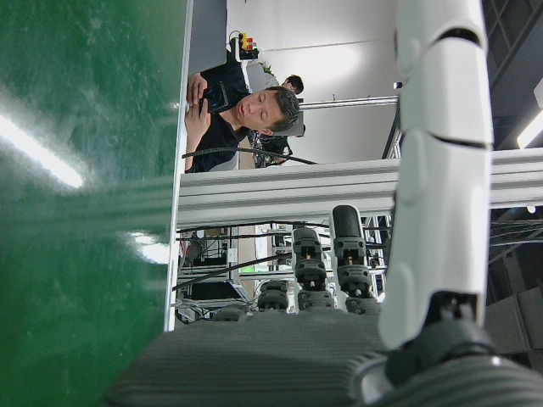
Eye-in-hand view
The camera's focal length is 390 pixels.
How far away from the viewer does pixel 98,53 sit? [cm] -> 18.7 cm
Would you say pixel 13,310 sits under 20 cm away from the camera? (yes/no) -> Yes
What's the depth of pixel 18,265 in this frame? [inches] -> 4.5 in
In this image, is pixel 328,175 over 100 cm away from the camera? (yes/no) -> No
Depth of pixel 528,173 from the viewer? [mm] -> 447 mm
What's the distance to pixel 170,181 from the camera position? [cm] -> 31.5 cm
